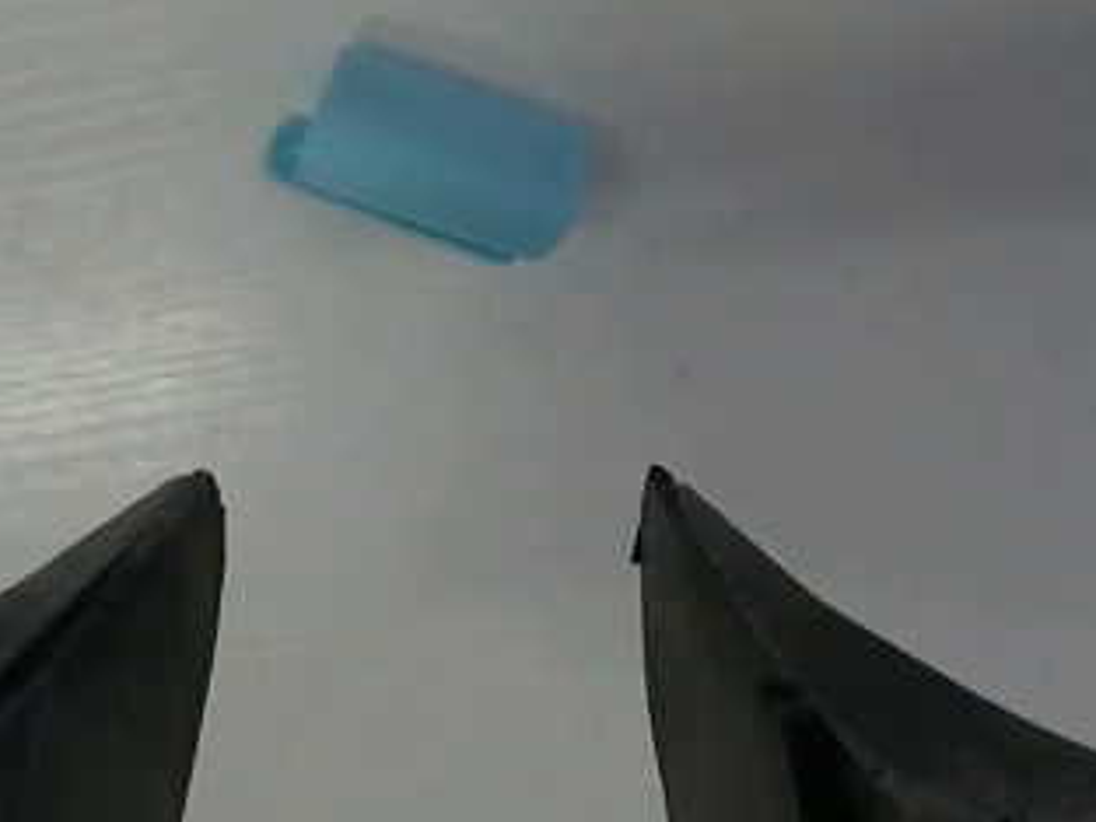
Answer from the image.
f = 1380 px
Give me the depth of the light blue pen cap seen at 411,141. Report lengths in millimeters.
Roughly 193 millimeters.
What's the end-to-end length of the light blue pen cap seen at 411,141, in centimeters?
Roughly 3.9 centimeters.
